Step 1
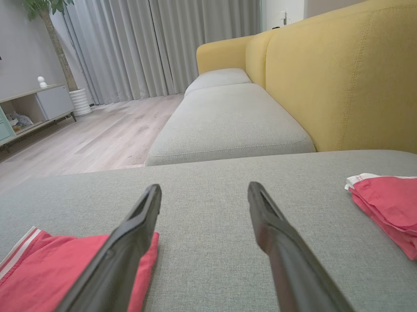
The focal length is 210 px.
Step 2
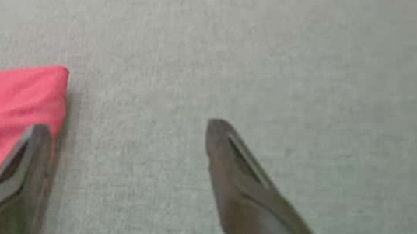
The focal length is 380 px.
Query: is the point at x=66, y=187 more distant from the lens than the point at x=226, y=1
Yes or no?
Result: No.
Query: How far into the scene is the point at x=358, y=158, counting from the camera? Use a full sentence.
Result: The range from the camera to the point at x=358, y=158 is 20.3 cm.
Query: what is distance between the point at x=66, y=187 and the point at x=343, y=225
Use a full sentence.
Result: The estimated distance from the point at x=343, y=225 to the point at x=66, y=187 is 13.3 cm.
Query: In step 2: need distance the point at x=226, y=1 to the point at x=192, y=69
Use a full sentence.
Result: A string stretched from the point at x=226, y=1 to the point at x=192, y=69 would measure 7.4 cm.
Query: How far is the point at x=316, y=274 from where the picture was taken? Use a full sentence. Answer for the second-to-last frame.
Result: From where the picture was taken, the point at x=316, y=274 is about 5.9 cm away.
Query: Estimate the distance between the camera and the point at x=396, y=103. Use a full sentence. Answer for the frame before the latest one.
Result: The camera's distance to the point at x=396, y=103 comes out to 52.8 cm.
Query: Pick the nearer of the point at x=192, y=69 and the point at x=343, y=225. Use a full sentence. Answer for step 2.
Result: When the point at x=192, y=69 and the point at x=343, y=225 are compared by distance to the camera, the closer is the point at x=343, y=225.
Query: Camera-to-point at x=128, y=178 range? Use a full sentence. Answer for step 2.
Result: From the lens, the point at x=128, y=178 is about 19.8 cm away.
